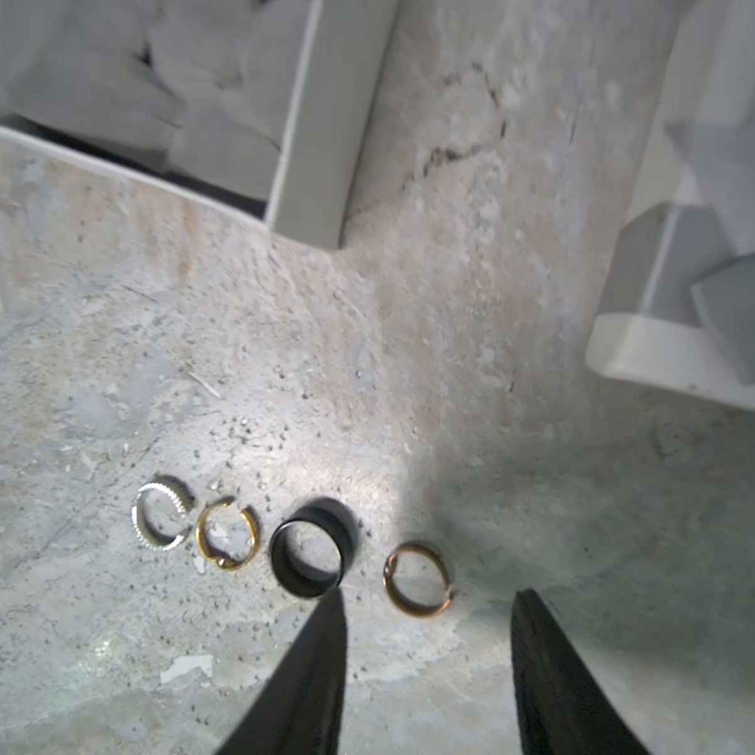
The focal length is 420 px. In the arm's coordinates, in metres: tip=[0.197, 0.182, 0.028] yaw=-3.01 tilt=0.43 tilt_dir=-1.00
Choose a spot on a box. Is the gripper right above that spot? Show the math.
Box: pixel (346, 35)
Going straight down, the gripper lands at: (442, 556)
Error right in the picture ≈ -0.017 m
Error up in the picture ≈ 0.115 m
Picture right, in the arm's axes = (cos(yaw), sin(yaw)) = (cos(-3.01), sin(-3.01)) = (-0.991, -0.131)
Picture up, in the arm's axes = (-sin(yaw), cos(yaw)) = (0.131, -0.991)
Move = error right × picture right + error up × picture up = -0.017 × (-0.991, -0.131) + 0.115 × (0.131, -0.991) = (0.032, -0.112) m
Target = tip + move = (0.197, 0.182) + (0.032, -0.112) = (0.229, 0.070) m
Length of the move = √(0.032² + (-0.112)²) = 0.116 m
Lined up (within 0.02 m)? 0.116 ≥ 0.02, so no
